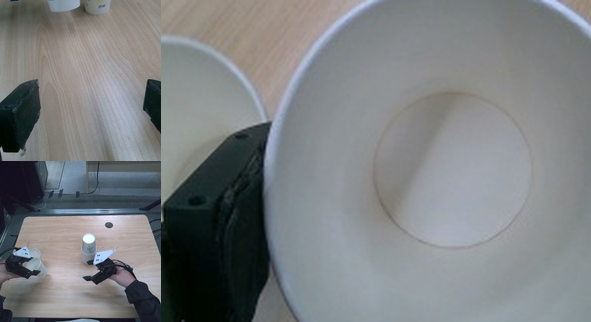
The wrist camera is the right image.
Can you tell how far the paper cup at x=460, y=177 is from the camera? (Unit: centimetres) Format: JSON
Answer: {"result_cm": 13.5}
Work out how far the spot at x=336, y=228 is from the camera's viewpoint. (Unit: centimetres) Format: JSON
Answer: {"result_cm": 10.6}
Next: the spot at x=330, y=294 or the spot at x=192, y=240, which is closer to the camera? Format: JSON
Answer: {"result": "spot at x=192, y=240"}
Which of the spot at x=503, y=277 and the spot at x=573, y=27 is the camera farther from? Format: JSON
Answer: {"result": "spot at x=503, y=277"}
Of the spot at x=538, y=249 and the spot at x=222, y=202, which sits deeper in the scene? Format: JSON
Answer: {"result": "spot at x=538, y=249"}
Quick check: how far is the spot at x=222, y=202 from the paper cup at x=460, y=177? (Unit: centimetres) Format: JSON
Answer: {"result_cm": 8.0}
